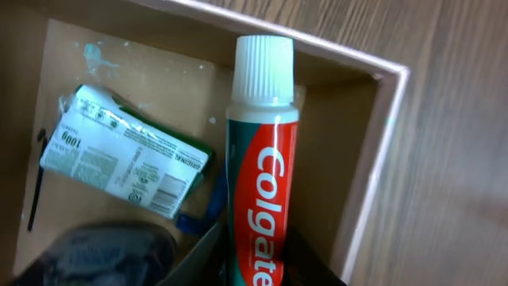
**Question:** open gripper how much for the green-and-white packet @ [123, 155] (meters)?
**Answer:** Approximately 0.052 meters

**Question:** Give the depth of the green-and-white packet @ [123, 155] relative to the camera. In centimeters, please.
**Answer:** Approximately 15.4 centimeters

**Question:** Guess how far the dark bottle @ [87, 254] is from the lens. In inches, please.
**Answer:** Approximately 5.7 inches

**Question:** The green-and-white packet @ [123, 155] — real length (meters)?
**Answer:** Approximately 0.087 meters

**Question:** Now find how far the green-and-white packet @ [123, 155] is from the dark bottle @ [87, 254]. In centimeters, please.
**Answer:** Approximately 5.9 centimeters

